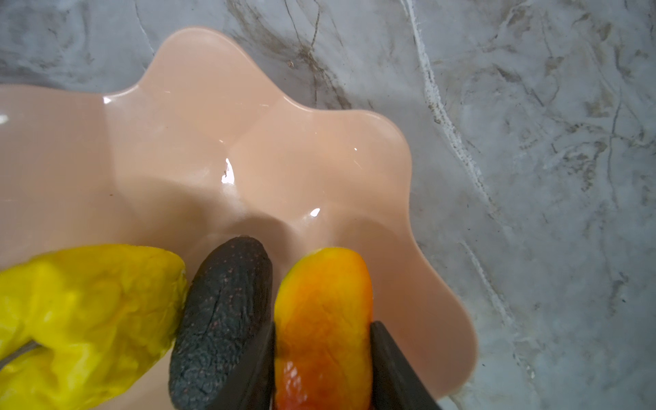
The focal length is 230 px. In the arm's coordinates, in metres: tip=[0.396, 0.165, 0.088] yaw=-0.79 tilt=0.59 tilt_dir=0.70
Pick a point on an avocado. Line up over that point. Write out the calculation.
Avocado: pixel (226, 313)
Spot straight below the gripper: (320, 333)
Error right in the image ≈ -0.045 m
Error up in the image ≈ 0.002 m
Image right, in the arm's axes = (cos(yaw), sin(yaw)) = (cos(-0.79), sin(-0.79)) = (0.704, -0.710)
Image up, in the arm's axes = (-sin(yaw), cos(yaw)) = (0.710, 0.704)
Move = error right × image right + error up × image up = -0.045 × (0.704, -0.710) + 0.002 × (0.710, 0.704) = (-0.030, 0.033) m
Target = tip + move = (0.396, 0.165) + (-0.030, 0.033) = (0.366, 0.198) m
Distance to move = √((-0.030)² + 0.033²) = 0.045 m
Lined up before moving (within 0.02 m)? 0.045 ≥ 0.02, so no
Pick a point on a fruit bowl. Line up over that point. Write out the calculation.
Fruit bowl: pixel (181, 163)
Spot straight below the gripper: (320, 333)
Error right in the image ≈ -0.080 m
Error up in the image ≈ 0.077 m
Image right, in the arm's axes = (cos(yaw), sin(yaw)) = (cos(-0.79), sin(-0.79)) = (0.704, -0.710)
Image up, in the arm's axes = (-sin(yaw), cos(yaw)) = (0.710, 0.704)
Move = error right × image right + error up × image up = -0.080 × (0.704, -0.710) + 0.077 × (0.710, 0.704) = (-0.002, 0.111) m
Target = tip + move = (0.396, 0.165) + (-0.002, 0.111) = (0.394, 0.276) m
Distance to move = √((-0.002)² + 0.111²) = 0.111 m
Lined up before moving (within 0.02 m)? 0.111 ≥ 0.02, so no
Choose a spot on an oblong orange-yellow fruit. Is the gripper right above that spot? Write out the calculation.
Oblong orange-yellow fruit: pixel (324, 301)
Spot straight below the gripper: (320, 333)
Error right in the image ≈ 0.001 m
Error up in the image ≈ 0.016 m
Image right, in the arm's axes = (cos(yaw), sin(yaw)) = (cos(-0.79), sin(-0.79)) = (0.704, -0.710)
Image up, in the arm's axes = (-sin(yaw), cos(yaw)) = (0.710, 0.704)
Move = error right × image right + error up × image up = 0.001 × (0.704, -0.710) + 0.016 × (0.710, 0.704) = (0.012, 0.011) m
Target = tip + move = (0.396, 0.165) + (0.012, 0.011) = (0.408, 0.176) m
Distance to move = √(0.012² + 0.011²) = 0.016 m
Lined up (within 0.02 m)? 0.016 < 0.02, so yes
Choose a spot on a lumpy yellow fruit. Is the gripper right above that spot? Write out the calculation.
Lumpy yellow fruit: pixel (92, 301)
Spot straight below the gripper: (320, 333)
Error right in the image ≈ -0.086 m
Error up in the image ≈ 0.014 m
Image right, in the arm's axes = (cos(yaw), sin(yaw)) = (cos(-0.79), sin(-0.79)) = (0.704, -0.710)
Image up, in the arm's axes = (-sin(yaw), cos(yaw)) = (0.710, 0.704)
Move = error right × image right + error up × image up = -0.086 × (0.704, -0.710) + 0.014 × (0.710, 0.704) = (-0.051, 0.071) m
Target = tip + move = (0.396, 0.165) + (-0.051, 0.071) = (0.345, 0.236) m
Distance to move = √((-0.051)² + 0.071²) = 0.087 m
Lined up (within 0.02 m)? 0.087 ≥ 0.02, so no
